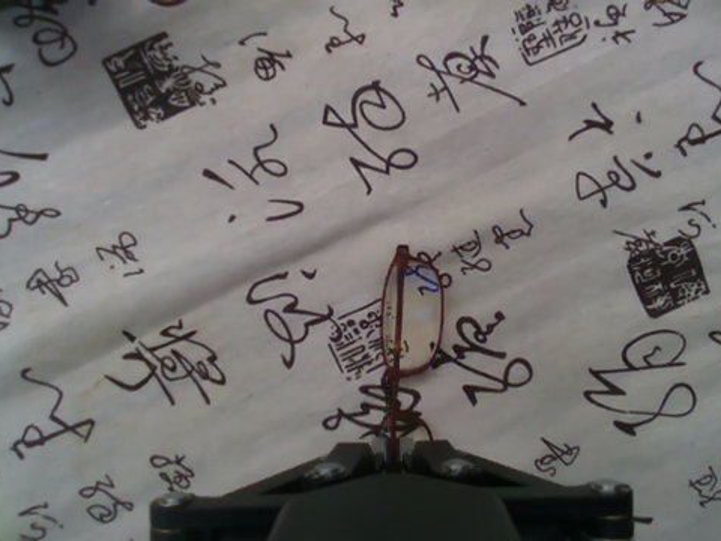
distance from camera to the spot at pixel (559, 460) - 29.9 cm
the spot at pixel (697, 190) distance from viewpoint - 28.8 cm
the spot at pixel (493, 29) depth (from camera) - 27.8 cm
d(the spot at pixel (502, 53), the spot at pixel (478, 377)) - 13.8 cm
